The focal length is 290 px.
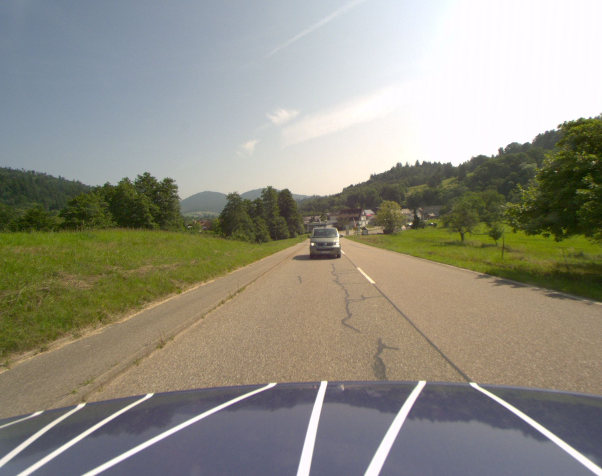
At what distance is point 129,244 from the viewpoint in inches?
416

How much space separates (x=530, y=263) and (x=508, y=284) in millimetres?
5366

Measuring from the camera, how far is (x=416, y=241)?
215 feet

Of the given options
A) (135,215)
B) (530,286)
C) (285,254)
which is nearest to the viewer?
(530,286)

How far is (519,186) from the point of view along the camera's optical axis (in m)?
10.6

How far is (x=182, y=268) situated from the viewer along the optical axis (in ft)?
33.9

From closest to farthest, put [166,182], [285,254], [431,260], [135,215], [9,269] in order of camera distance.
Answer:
[9,269]
[431,260]
[285,254]
[135,215]
[166,182]

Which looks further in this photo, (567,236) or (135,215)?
(135,215)

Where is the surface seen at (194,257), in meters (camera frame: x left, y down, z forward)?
(4.24, 0.81, 12.23)

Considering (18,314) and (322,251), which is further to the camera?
(322,251)

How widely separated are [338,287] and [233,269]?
5.64 metres

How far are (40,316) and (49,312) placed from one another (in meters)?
0.19

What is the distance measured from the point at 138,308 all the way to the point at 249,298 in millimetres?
2501

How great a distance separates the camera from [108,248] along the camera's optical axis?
31.9 feet

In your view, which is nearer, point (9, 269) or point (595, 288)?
point (9, 269)

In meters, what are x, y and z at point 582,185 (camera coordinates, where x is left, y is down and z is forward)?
(-8.38, -1.55, 7.92)

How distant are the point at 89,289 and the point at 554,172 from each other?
13.2 m

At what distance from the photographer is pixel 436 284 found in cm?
841

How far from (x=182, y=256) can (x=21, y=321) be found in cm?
653

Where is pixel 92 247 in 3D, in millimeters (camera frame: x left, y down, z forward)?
(6042, 276, 9085)

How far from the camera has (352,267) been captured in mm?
13527

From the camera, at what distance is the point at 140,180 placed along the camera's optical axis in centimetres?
7096

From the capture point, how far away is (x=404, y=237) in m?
75.9
